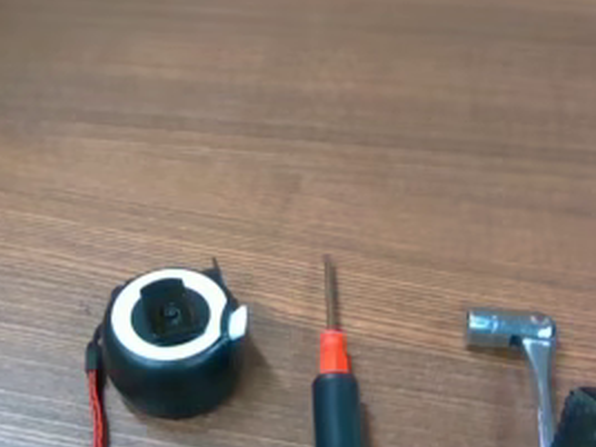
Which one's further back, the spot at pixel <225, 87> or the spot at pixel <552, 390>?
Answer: spot at pixel <225, 87>
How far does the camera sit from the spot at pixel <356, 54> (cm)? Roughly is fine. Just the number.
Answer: 49
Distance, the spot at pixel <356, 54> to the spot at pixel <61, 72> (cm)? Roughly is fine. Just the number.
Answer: 20
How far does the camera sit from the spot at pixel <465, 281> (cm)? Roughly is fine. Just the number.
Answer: 34
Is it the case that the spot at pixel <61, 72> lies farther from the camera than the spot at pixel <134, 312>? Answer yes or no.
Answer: Yes
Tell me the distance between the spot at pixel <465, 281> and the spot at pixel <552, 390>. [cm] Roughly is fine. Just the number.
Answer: 6
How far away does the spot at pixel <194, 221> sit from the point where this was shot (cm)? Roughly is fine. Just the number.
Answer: 36
